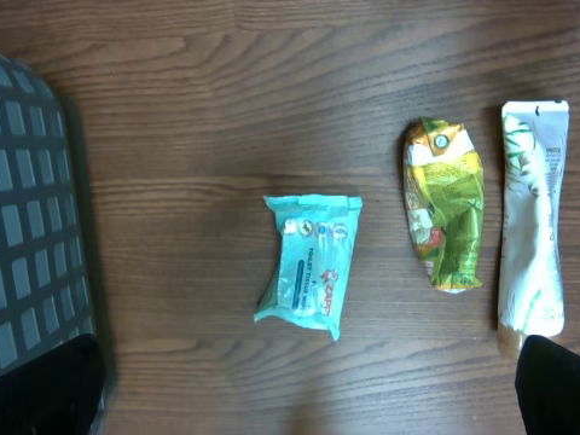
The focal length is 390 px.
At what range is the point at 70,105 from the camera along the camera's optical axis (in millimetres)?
372

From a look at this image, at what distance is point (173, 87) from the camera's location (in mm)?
358

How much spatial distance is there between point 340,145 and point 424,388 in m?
0.25

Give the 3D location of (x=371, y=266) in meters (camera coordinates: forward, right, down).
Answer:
(0.363, 0.076, 0.045)

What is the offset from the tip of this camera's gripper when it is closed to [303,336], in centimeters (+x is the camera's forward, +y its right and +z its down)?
(28.8, 1.1, 8.2)

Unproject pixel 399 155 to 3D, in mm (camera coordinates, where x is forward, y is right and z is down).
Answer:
(343, 96, -55)

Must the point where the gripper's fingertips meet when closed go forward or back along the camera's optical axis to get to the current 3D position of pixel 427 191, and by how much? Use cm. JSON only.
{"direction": "forward", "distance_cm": 20.8}

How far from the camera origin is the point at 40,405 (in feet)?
0.24

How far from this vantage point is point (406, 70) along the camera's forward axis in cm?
33.0

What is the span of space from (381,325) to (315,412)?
0.12 meters

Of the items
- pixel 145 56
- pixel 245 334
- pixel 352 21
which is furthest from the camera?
pixel 245 334

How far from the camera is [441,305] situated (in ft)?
1.18

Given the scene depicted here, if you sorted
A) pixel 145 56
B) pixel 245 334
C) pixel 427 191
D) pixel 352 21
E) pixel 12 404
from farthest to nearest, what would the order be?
pixel 245 334 > pixel 145 56 > pixel 352 21 > pixel 427 191 > pixel 12 404

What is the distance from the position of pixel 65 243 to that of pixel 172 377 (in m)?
0.18

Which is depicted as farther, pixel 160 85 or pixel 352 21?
pixel 160 85

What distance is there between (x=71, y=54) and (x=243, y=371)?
0.34 metres

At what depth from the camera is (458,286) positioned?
29.8 cm

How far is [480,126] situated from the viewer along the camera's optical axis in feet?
1.08

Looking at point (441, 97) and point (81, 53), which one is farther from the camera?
point (81, 53)

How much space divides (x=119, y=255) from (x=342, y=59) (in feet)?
0.92

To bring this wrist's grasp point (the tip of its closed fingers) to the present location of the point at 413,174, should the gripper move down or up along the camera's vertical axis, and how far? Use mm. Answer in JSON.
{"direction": "up", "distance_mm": 68}

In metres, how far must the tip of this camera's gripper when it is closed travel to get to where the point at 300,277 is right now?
0.24

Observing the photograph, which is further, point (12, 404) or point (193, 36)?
point (193, 36)

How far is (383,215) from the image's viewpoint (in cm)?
35.3

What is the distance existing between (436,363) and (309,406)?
134mm

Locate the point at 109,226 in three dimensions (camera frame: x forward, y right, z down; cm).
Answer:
(38.8, -17.6, 0.9)

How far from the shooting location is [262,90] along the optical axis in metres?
0.35
